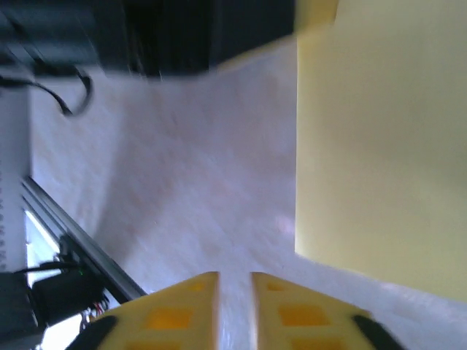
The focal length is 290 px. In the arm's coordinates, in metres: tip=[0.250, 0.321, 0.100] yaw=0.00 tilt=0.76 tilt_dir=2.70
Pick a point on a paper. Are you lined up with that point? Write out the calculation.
Paper: pixel (387, 145)
Spot straight below the gripper: (342, 219)
Offset right in the picture: about 0.021 m
Offset up in the picture: about 0.043 m
Picture right, in the arm's axes = (cos(yaw), sin(yaw)) = (cos(0.00), sin(0.00)) = (1.000, 0.000)
Picture up, in the arm's axes = (-sin(yaw), cos(yaw)) = (0.000, 1.000)
Move = offset right * picture right + offset up * picture up = 0.021 * (1.000, 0.000) + 0.043 * (0.000, 1.000) = (0.021, 0.043) m
Target = tip + move = (0.250, 0.321) + (0.021, 0.043) = (0.271, 0.364) m
Distance to move = sqrt(0.021^2 + 0.043^2) = 0.048 m
Lined up (within 0.02 m)? 0.048 >= 0.02, so no
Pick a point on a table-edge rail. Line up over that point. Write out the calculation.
Table-edge rail: pixel (80, 238)
Spot straight below the gripper: (342, 219)
Offset right in the picture: about -0.372 m
Offset up in the picture: about -0.100 m
Picture right, in the arm's axes = (cos(yaw), sin(yaw)) = (cos(0.00), sin(0.00)) = (1.000, 0.000)
Picture up, in the arm's axes = (-sin(yaw), cos(yaw)) = (0.000, 1.000)
Move = offset right * picture right + offset up * picture up = -0.372 * (1.000, 0.000) + (-0.100) * (0.000, 1.000) = (-0.372, -0.100) m
Target = tip + move = (0.250, 0.321) + (-0.372, -0.100) = (-0.122, 0.221) m
Distance to move = sqrt((-0.372)^2 + (-0.100)^2) = 0.385 m
Lined up to begin with (within 0.02 m)? 0.385 >= 0.02, so no
